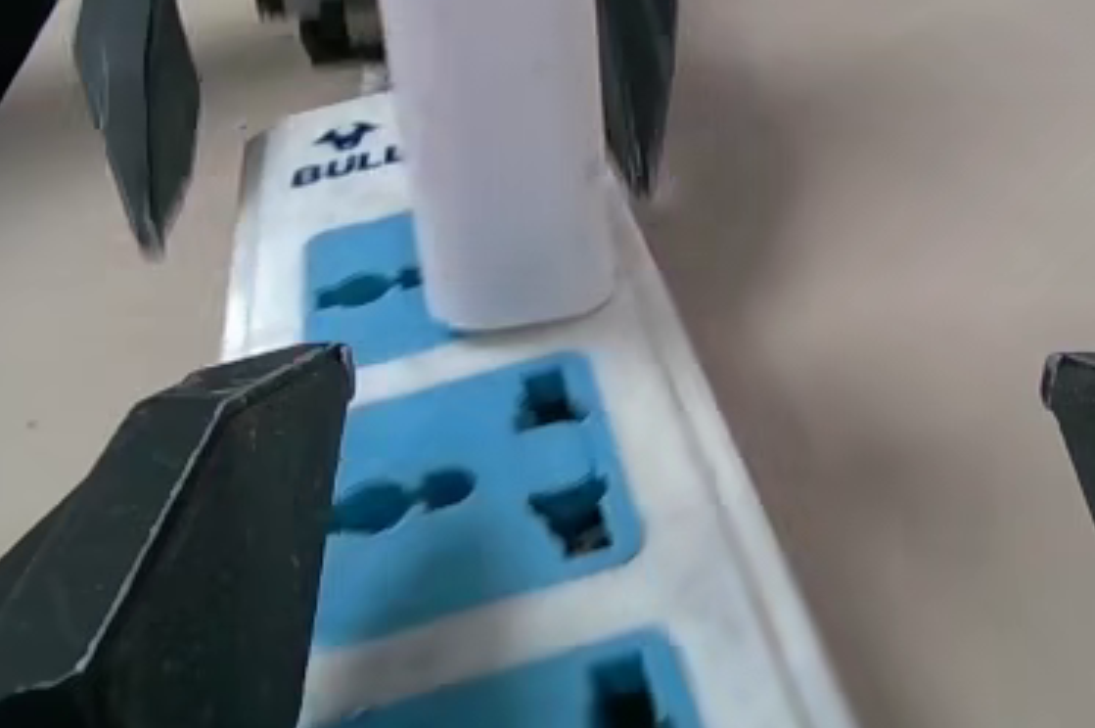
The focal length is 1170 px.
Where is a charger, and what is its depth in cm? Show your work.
Position in the image: (491, 98)
Endpoints: (393, 107), (599, 74)
Apparent size = sqrt((599 - 393)^2 + (107 - 74)^2) = 209 px
Real size: about 2.4 cm
Distance = focal length * real size / apparent size = 1170 * 2.4 / 209 = 13.4 cm
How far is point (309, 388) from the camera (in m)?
0.093
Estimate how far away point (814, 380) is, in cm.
17.1
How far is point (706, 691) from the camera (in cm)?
10.4
